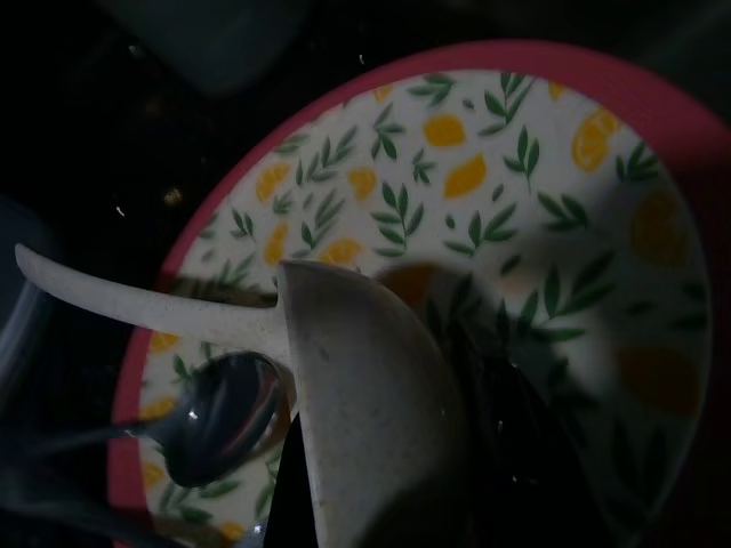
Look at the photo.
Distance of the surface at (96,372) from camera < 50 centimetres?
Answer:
Yes.
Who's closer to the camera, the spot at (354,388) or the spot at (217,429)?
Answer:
The spot at (354,388).
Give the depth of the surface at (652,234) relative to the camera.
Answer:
11.3 centimetres.
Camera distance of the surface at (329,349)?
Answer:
7.1 centimetres.
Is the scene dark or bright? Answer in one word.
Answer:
Dark
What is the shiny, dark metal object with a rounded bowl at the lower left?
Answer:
It is a metal spoon.
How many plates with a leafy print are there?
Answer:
There is one plate with a leafy print.
